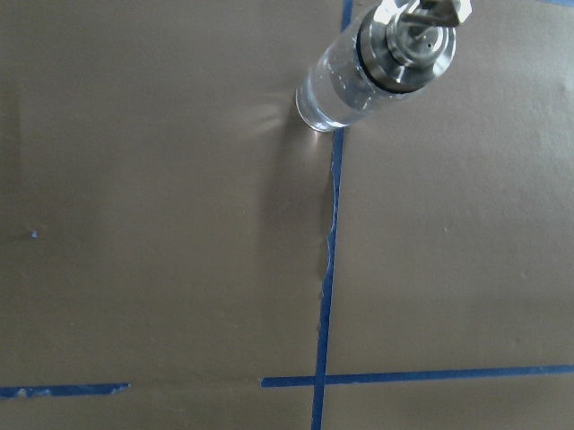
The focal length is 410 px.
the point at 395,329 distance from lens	42.2 centimeters.
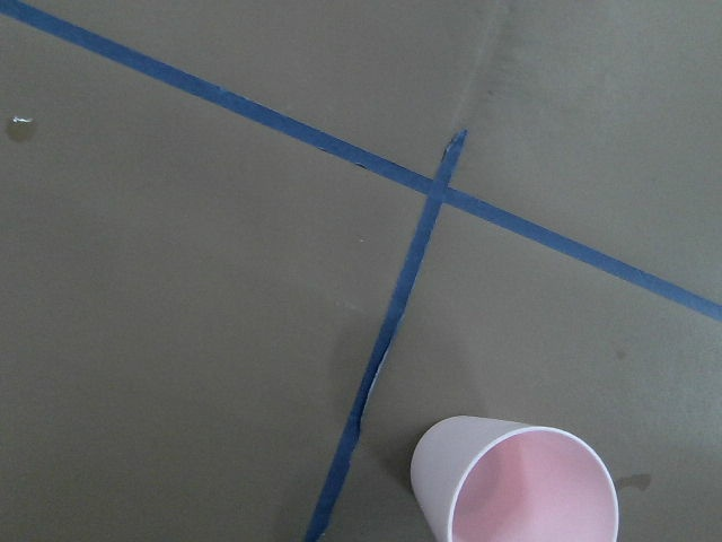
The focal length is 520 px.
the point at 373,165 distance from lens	29.8 centimeters.
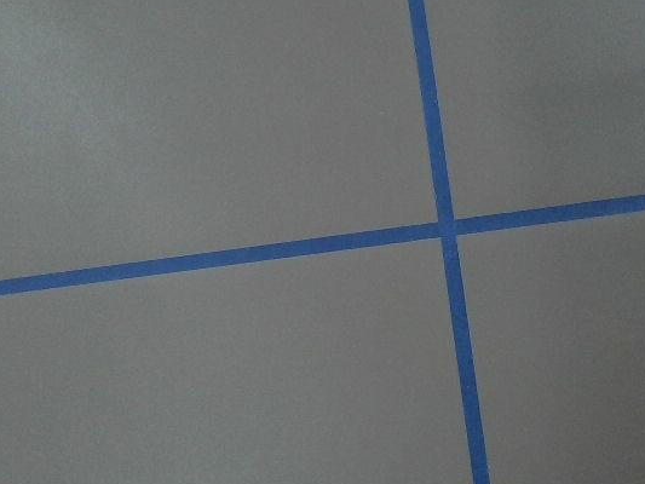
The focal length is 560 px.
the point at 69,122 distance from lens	38.9 centimeters.
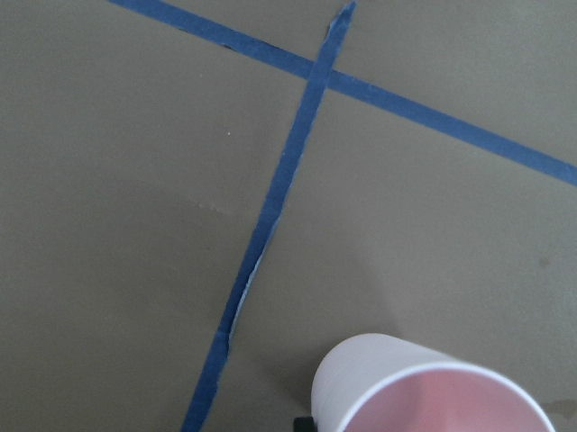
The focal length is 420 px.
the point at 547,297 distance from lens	21.7 centimeters.
